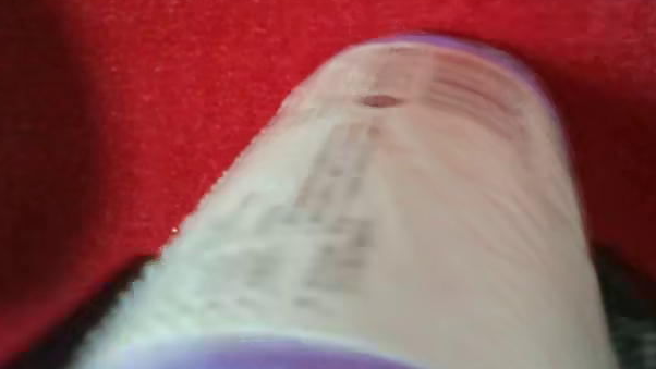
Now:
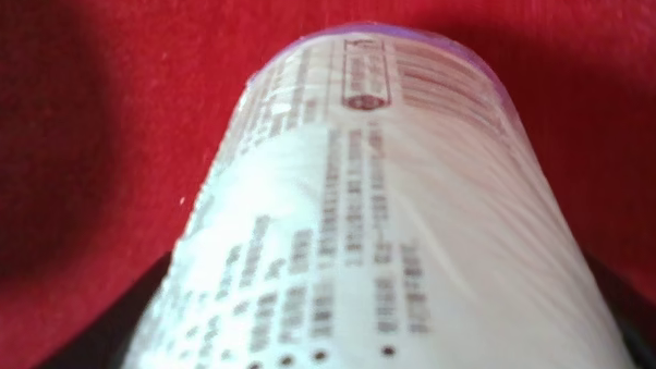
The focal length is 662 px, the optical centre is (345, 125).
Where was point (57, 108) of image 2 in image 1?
[36, 122]
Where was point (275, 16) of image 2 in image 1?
[288, 28]
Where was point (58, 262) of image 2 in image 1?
[36, 291]
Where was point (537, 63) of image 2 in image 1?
[597, 94]
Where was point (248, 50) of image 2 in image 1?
[256, 65]
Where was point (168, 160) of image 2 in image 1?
[161, 185]
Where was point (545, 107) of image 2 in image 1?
[602, 145]
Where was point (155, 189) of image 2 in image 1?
[145, 217]
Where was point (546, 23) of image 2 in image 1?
[610, 48]
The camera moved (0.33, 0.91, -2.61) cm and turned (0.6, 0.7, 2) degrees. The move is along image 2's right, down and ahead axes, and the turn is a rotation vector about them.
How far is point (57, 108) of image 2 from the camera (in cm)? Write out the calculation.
In image 1: (36, 122)
Lens distortion: small
With the camera's turn undone = (36, 122) rotated by (-0.6, -0.7, -2) degrees = (26, 140)
Parallax in y = 140 - 108 = 32 px
Pixels from centre = 140 - 125 = 15 px
Depth = (focal length * move down - pixels from centre * move ahead) / parallax = (662 * 0.91 - 15 * (-2.61)) / 32 = (602.42 - (-39.15)) / 32 = 641.57 / 32 = 20.0 cm
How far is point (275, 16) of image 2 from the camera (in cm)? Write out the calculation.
In image 1: (288, 28)
Lens distortion: small
With the camera's turn undone = (288, 28) rotated by (-0.6, -0.7, -2) degrees = (277, 37)
Parallax in y = 37 - 16 = 21 px
Pixels from centre = 37 - 125 = -88 px
Depth = (focal length * move down - pixels from centre * move ahead) / parallax = (662 * 0.91 - (-88) * (-2.61)) / 21 = (602.42 - 229.68) / 21 = 372.74 / 21 = 17.7 cm
